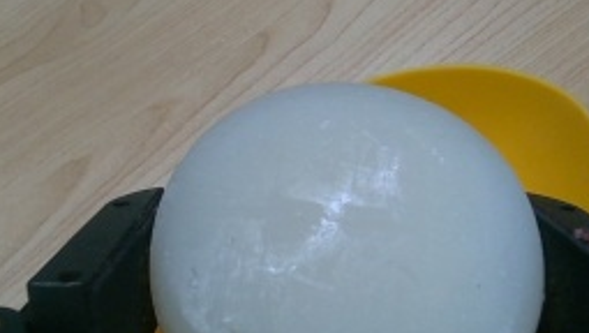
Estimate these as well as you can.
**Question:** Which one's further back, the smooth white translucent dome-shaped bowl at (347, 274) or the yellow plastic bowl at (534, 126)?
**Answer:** the yellow plastic bowl

